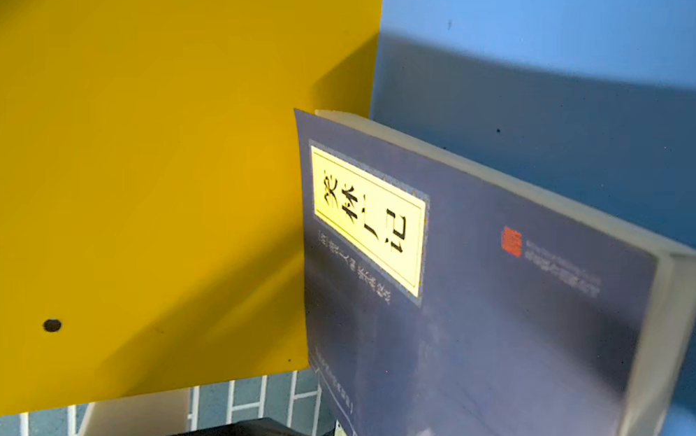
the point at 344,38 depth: 23.8 cm
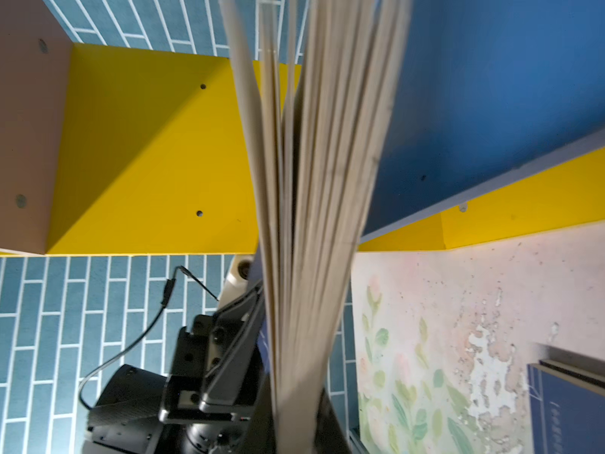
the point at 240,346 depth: 14.7 cm
